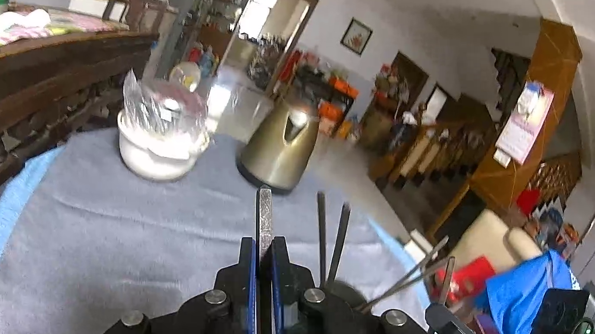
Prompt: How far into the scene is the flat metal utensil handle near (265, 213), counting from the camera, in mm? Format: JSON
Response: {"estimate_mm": 135}

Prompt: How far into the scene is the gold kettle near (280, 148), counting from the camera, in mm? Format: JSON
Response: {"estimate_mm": 571}

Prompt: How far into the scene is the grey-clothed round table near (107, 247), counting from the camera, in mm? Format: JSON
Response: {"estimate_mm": 308}

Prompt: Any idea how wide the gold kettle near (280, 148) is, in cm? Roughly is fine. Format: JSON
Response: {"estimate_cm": 14}

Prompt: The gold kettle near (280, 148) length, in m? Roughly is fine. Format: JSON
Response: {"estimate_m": 0.24}

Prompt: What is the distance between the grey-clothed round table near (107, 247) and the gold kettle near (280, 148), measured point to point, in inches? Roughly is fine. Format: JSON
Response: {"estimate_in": 16}

